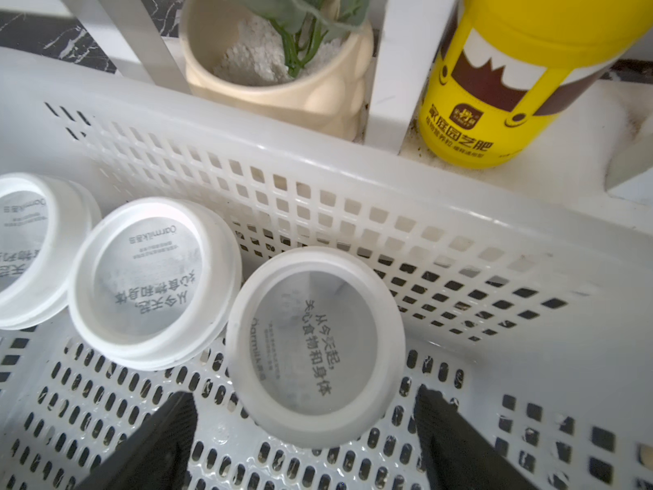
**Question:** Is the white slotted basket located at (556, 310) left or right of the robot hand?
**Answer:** Right.

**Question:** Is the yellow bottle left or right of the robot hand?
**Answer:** Right.

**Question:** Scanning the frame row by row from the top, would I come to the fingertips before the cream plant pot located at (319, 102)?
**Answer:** No.

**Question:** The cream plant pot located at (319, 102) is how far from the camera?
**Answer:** Close to 127 mm.

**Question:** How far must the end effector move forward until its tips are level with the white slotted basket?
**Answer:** Estimated 25 mm.

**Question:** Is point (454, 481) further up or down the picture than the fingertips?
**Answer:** In the picture, point (454, 481) appears further down.

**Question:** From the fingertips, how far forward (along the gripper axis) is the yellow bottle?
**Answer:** About 72 mm.

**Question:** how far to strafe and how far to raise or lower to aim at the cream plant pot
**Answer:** Adjust 5 mm right and 87 mm up.

